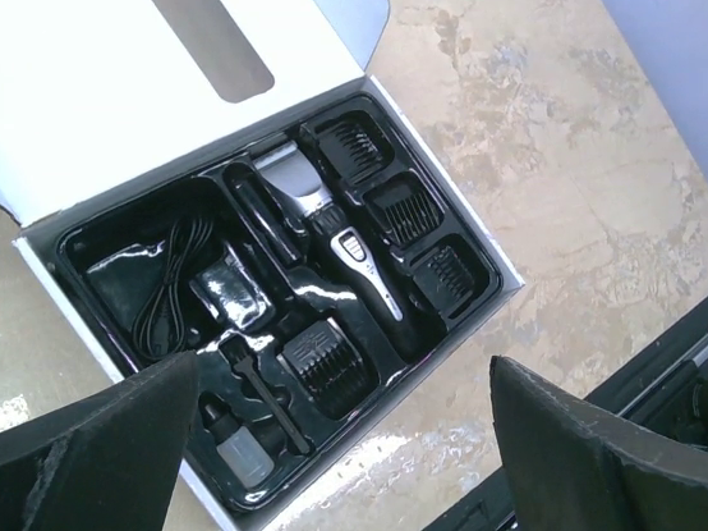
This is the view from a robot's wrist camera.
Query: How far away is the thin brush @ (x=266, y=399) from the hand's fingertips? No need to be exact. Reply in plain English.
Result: The thin brush @ (x=266, y=399) is located 0.17 m from the end effector's fingertips.
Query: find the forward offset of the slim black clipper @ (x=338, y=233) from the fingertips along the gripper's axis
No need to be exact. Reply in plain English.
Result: In the pointing direction, the distance still to close between the jaws and the slim black clipper @ (x=338, y=233) is 0.18 m.
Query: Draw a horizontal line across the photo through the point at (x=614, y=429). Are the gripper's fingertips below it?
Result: No.
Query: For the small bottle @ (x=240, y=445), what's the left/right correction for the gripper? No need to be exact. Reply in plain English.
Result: The off-center distance of the small bottle @ (x=240, y=445) from the gripper centerline is 0.07 m to the left.
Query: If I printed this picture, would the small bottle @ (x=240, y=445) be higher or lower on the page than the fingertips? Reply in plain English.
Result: The small bottle @ (x=240, y=445) is lower in the picture.
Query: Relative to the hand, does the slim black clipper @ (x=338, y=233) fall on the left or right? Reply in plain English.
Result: Relative to the gripper, the slim black clipper @ (x=338, y=233) is on the left.
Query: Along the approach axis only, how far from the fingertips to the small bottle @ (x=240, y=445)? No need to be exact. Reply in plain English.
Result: Counting only the direction the gripper points, the small bottle @ (x=240, y=445) is ahead of the jaw tips by 0.04 m.
